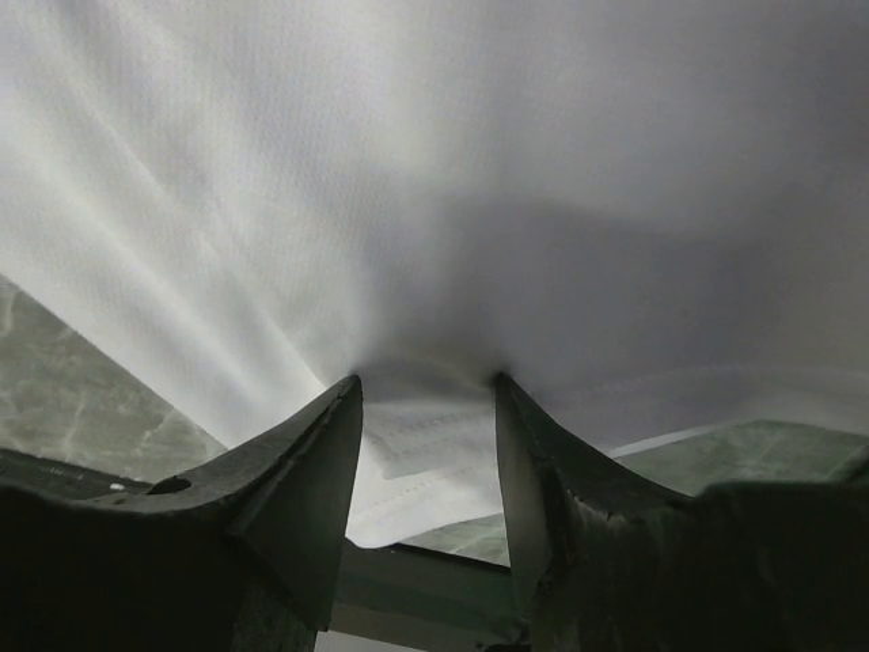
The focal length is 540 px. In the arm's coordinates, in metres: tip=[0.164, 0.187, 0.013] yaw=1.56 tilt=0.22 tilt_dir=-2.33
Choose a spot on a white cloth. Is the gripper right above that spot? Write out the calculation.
White cloth: at (602, 200)
Going straight down, the gripper lands at: (429, 377)
Error right in the image ≈ 0.037 m
Error up in the image ≈ 0.058 m
Image right, in the arm's axes = (cos(yaw), sin(yaw)) = (cos(1.56), sin(1.56)) = (0.011, 1.000)
Image up, in the arm's axes = (-sin(yaw), cos(yaw)) = (-1.000, 0.011)
Move = error right × image right + error up × image up = 0.037 × (0.011, 1.000) + 0.058 × (-1.000, 0.011) = (-0.058, 0.038) m
New position = tip + move = (0.164, 0.187) + (-0.058, 0.038) = (0.106, 0.225) m
Length of the move = √((-0.058)² + 0.038²) = 0.069 m
Lined up (within 0.02 m)? 0.069 ≥ 0.02, so no
